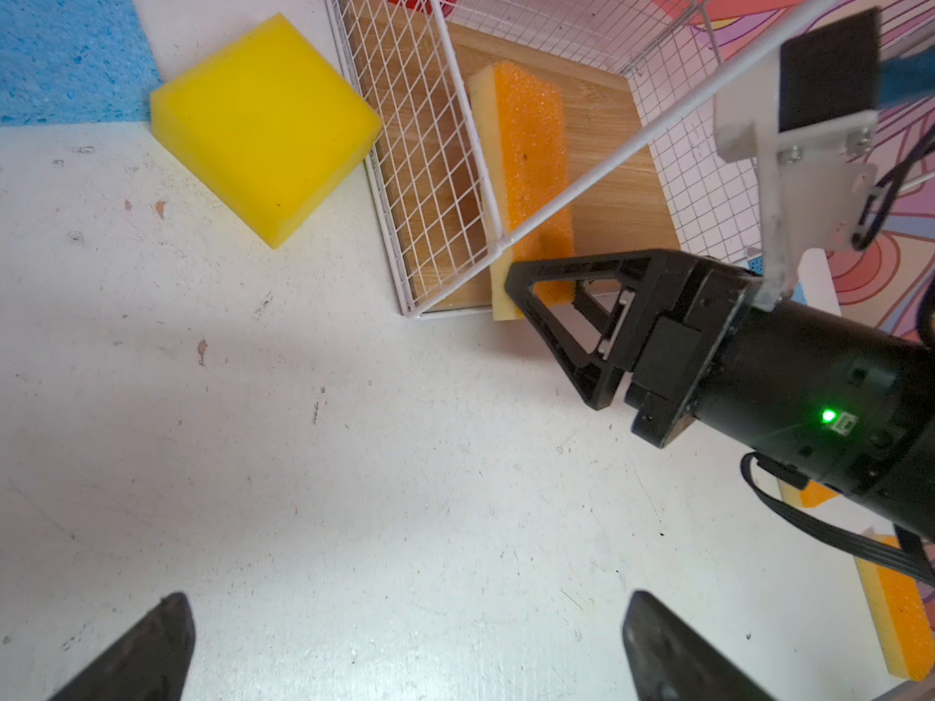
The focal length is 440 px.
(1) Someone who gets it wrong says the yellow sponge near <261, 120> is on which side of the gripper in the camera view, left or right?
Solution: right
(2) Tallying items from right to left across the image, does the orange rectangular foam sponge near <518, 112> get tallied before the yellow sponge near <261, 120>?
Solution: yes
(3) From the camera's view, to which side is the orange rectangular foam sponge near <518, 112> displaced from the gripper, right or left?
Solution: right
